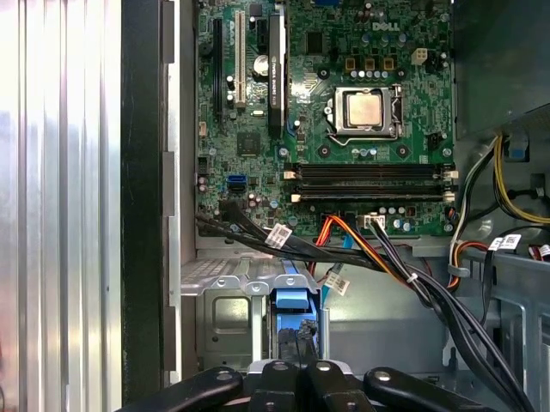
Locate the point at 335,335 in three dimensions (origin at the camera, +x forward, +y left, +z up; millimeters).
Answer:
(339, -60, -125)

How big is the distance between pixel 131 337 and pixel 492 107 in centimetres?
31.6

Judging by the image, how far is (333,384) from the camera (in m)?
0.101

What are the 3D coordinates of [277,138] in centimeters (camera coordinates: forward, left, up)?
(29.8, -0.2, 6.2)

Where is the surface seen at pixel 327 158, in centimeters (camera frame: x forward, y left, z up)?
(32.3, -5.0, 4.9)

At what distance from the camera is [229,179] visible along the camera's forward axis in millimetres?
313

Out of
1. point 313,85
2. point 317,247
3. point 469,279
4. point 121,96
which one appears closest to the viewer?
point 121,96

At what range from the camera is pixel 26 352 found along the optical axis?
12.97 inches

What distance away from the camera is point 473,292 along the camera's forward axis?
0.284 m

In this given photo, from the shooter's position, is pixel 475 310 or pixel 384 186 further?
pixel 384 186

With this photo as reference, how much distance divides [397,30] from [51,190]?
37.3cm

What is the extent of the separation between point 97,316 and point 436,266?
33.9cm

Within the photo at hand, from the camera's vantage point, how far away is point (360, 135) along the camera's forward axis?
321 mm

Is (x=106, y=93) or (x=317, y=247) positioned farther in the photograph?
(x=106, y=93)

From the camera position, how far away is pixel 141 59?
0.162m

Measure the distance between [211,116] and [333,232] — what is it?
157 mm

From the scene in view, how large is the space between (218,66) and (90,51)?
0.134 m

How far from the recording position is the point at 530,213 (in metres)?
0.336

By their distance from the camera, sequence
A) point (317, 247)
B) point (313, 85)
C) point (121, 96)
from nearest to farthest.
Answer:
1. point (121, 96)
2. point (317, 247)
3. point (313, 85)

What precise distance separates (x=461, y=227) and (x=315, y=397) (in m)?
0.275

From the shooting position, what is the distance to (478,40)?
0.301m

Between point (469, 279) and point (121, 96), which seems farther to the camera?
point (469, 279)

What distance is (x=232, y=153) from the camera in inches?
12.62
